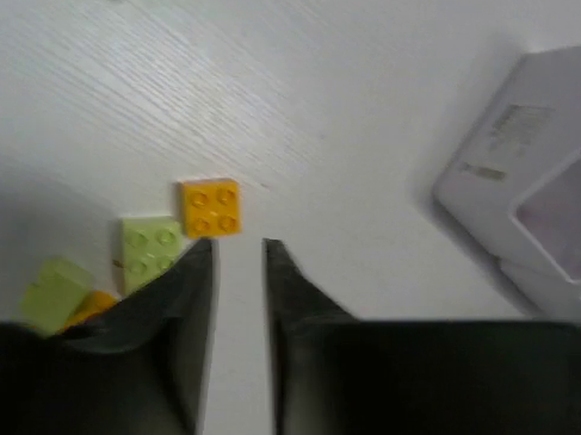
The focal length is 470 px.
fingertip-to-orange lego at x=210, y=200 lateral offset - Left: 2 centimeters
approach-axis distance from the fingertips to the orange lego at x=210, y=200 - 9 centimeters
